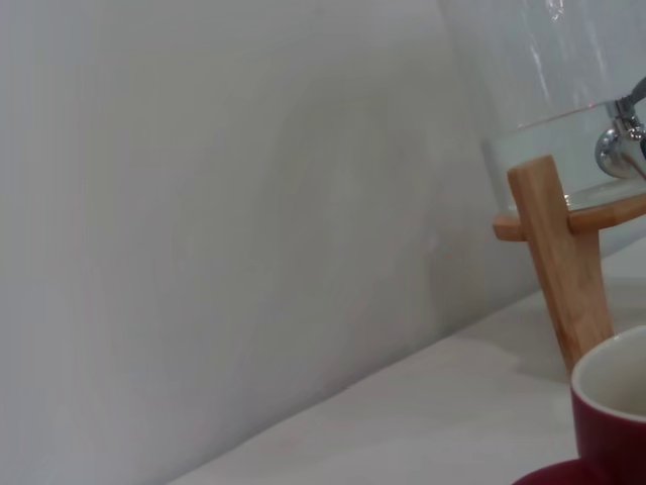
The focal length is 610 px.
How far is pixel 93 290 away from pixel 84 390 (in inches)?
2.67

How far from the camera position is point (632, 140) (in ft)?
1.129

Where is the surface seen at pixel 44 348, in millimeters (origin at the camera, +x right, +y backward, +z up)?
(-178, -407, -67)

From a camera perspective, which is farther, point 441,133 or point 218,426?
point 441,133

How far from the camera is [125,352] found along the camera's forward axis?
1.421 feet

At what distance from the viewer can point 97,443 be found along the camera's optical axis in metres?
0.424

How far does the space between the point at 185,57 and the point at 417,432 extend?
30.8 cm

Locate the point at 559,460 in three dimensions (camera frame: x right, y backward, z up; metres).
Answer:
(0.124, -0.317, -0.110)

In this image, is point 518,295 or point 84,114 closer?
point 84,114

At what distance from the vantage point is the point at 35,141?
1.320ft

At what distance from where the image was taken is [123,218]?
431 mm

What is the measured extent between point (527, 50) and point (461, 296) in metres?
0.227

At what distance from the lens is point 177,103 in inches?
17.67

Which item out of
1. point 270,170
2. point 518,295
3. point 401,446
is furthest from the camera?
point 518,295

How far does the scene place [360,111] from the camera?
0.528 meters

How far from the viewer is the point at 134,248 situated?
1.428ft

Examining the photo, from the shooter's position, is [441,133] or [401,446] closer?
[401,446]

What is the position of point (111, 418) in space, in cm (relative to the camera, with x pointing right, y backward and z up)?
(-14.1, -42.9, -12.0)

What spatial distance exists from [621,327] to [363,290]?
0.198 meters

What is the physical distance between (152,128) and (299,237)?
142 millimetres

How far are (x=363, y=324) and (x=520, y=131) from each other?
8.28 inches

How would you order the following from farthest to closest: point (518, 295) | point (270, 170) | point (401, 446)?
point (518, 295), point (270, 170), point (401, 446)

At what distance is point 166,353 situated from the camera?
1.467 ft
